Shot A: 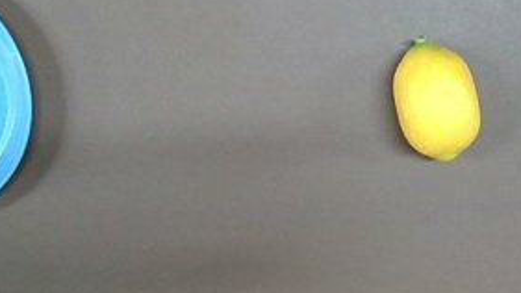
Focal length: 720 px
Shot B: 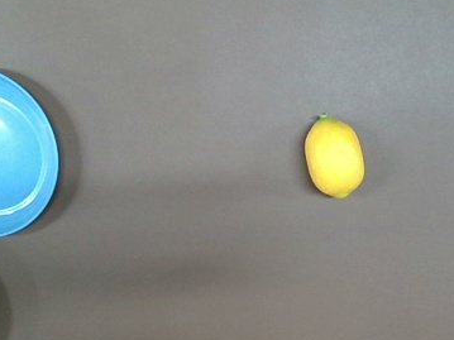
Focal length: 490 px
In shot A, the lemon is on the right.
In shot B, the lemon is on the right.
